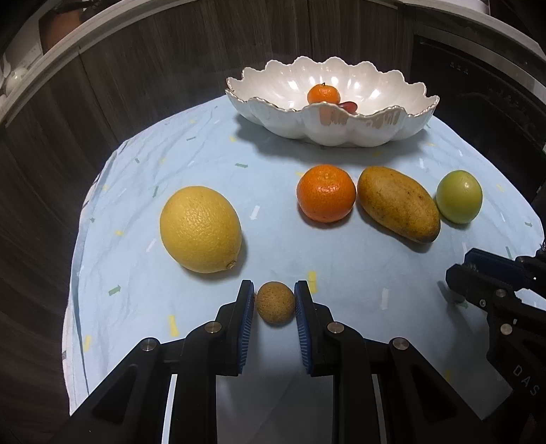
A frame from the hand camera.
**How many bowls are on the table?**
There is one bowl on the table.

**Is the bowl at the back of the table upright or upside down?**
The bowl is upright.

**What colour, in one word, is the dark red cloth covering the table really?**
Blue

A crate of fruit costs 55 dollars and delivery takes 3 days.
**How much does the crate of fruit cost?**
55 dollars

**How far away does the white scalloped bowl located at <346, 130> sit from the point where this was shot?**
The camera is 173 millimetres from the white scalloped bowl located at <346, 130>.

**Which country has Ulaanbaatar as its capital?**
Mongolia

**Depth estimate for the large lemon located at <200, 229>, please.**
I'd estimate 117 millimetres.

